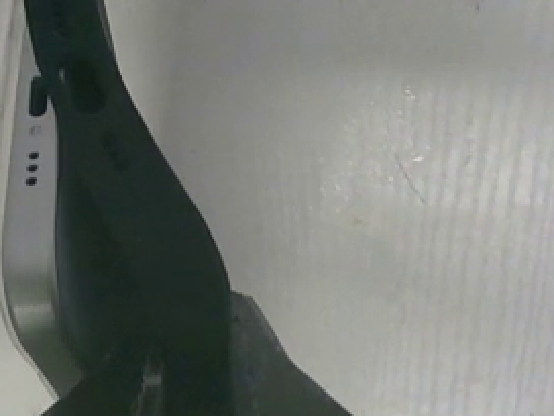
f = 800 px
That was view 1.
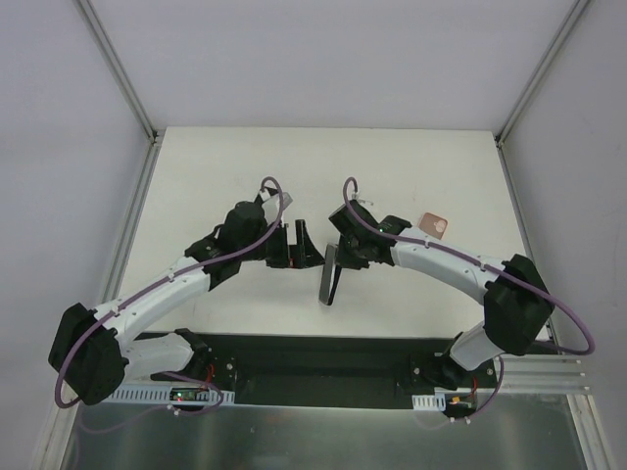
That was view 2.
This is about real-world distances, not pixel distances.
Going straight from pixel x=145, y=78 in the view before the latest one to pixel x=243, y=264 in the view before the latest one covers 6.4 cm.
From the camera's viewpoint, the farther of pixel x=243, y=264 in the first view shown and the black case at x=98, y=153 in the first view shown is pixel x=243, y=264 in the first view shown.
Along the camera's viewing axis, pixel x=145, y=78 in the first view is 22.7 cm out.
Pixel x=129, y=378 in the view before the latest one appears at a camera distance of 9.8 cm.
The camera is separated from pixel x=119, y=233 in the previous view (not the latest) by 10.6 cm.
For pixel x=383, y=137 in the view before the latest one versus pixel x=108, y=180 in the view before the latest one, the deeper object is pixel x=383, y=137 in the view before the latest one.
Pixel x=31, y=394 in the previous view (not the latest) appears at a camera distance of 28.6 cm.
